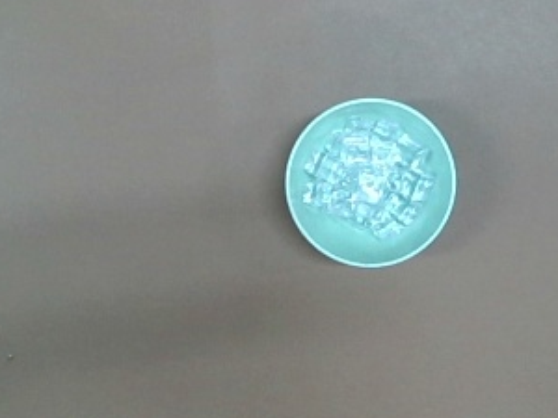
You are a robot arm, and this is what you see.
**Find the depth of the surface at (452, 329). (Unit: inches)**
The depth is 25 inches.

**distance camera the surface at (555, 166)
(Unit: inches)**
24 inches.

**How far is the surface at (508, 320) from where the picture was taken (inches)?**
Estimated at 24 inches.

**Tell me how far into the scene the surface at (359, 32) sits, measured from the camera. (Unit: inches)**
Close to 23 inches.

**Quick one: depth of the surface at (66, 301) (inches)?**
The depth is 26 inches.

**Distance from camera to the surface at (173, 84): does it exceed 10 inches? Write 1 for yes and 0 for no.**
1

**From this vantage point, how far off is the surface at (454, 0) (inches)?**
Somewhere near 23 inches.

